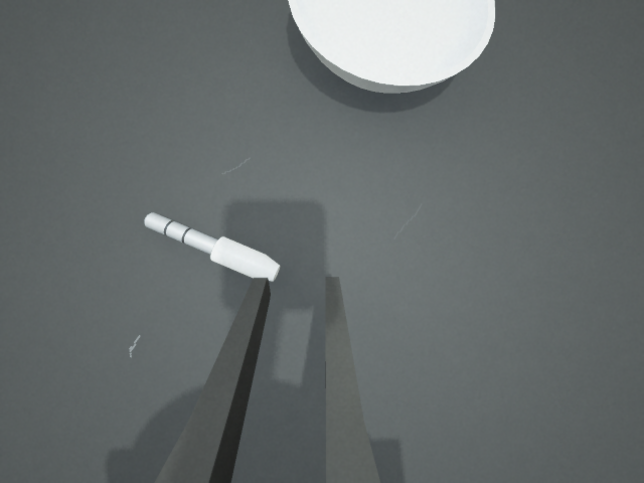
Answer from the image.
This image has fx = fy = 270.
From where the picture was taken, the plug at column 217, row 248 is about 10.2 cm away.
From where the picture was taken, the bowl at column 395, row 39 is about 13.5 cm away.
The point at column 90, row 210 is at a depth of 11.2 cm.
The distance between the lens and the point at column 421, row 156 is 12.7 cm.
The z-distance from the camera to the point at column 5, row 227 is 10.8 cm.
